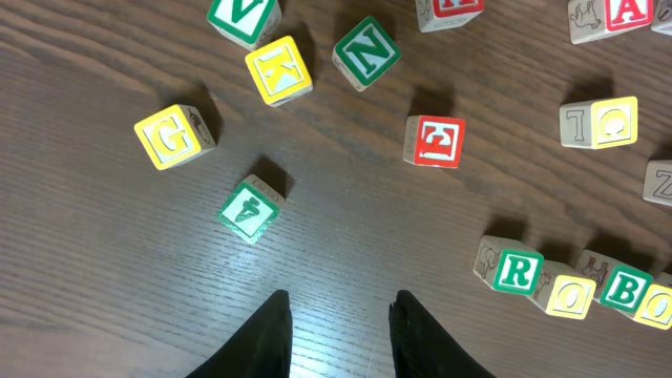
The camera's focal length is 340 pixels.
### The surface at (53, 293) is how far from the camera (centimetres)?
24.2 cm

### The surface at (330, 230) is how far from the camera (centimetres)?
24.6 cm

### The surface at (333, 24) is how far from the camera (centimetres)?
22.1 cm

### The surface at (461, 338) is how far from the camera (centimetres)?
26.7 cm

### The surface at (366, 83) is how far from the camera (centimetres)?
19.9 cm

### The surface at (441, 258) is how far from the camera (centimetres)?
25.4 cm

